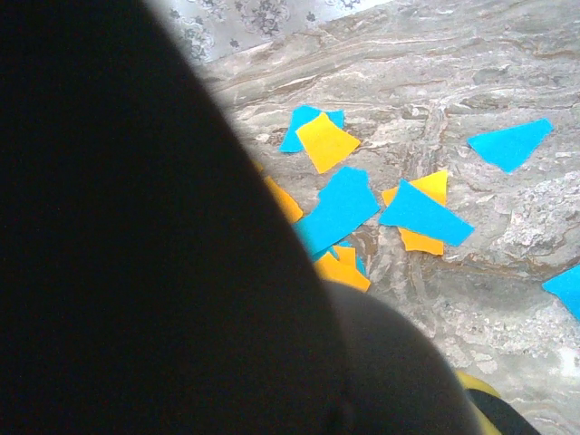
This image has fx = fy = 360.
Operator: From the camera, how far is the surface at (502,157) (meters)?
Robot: 0.298 m
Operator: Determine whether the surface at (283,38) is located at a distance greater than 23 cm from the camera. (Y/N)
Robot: Y
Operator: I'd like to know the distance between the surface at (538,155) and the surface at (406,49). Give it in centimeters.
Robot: 19.9 cm
